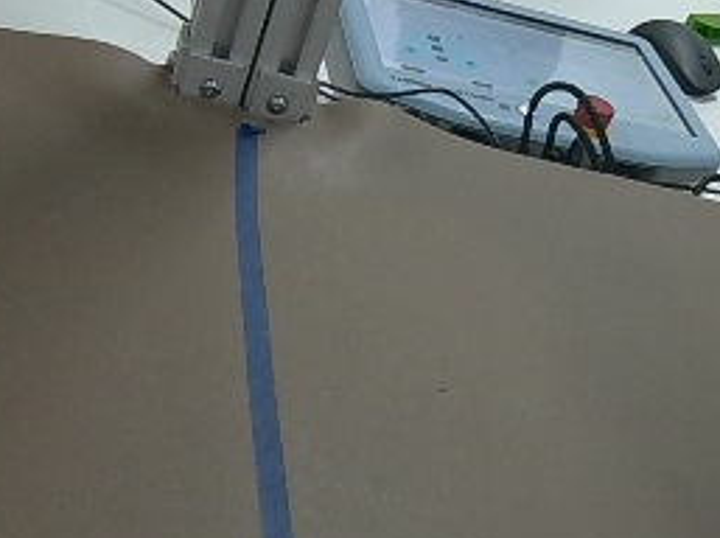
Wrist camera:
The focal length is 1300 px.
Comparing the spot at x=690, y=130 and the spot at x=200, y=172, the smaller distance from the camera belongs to the spot at x=200, y=172.
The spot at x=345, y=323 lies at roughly 54.1 cm from the camera.
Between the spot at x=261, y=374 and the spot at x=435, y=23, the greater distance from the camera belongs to the spot at x=435, y=23.
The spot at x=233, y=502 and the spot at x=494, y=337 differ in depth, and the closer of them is the spot at x=233, y=502.
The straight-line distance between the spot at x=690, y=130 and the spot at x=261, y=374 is 62.2 cm.
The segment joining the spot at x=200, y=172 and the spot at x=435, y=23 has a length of 47.7 cm.
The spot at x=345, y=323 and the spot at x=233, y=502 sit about 11.9 cm from each other.
